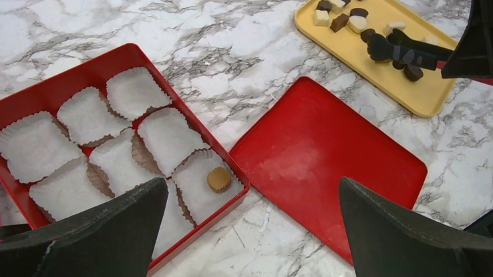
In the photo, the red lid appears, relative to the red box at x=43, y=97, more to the right.
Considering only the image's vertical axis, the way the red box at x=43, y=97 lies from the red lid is up.
